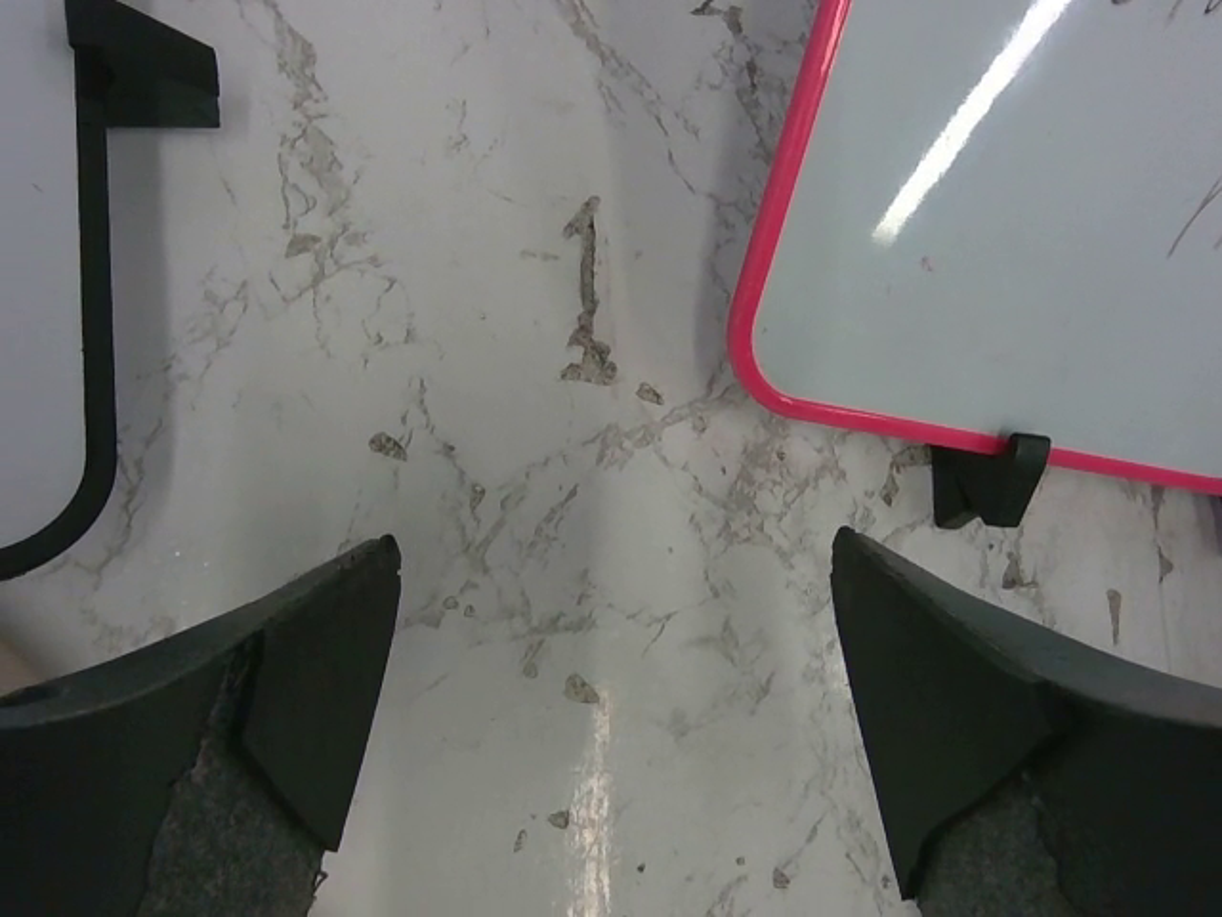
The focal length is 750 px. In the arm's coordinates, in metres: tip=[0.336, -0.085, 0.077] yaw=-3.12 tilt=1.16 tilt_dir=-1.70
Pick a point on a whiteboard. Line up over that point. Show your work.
Whiteboard: pixel (986, 253)
Spot straight below the gripper: (537, 585)
Offset right in the picture ≈ 0.111 m
Offset up in the picture ≈ 0.091 m
Picture right, in the arm's axes = (cos(yaw), sin(yaw)) = (cos(-3.12), sin(-3.12)) = (-1.000, -0.022)
Picture up, in the arm's axes = (-sin(yaw), cos(yaw)) = (0.022, -1.000)
Move = offset right × picture right + offset up × picture up = 0.111 × (-1.000, -0.022) + 0.091 × (0.022, -1.000) = (-0.109, -0.093) m
Goal = tip + move = (0.336, -0.085) + (-0.109, -0.093) = (0.227, -0.178) m
Length of the move = √((-0.109)² + (-0.093)²) = 0.143 m
Lined up already (within 0.02 m)? 0.143 ≥ 0.02, so no
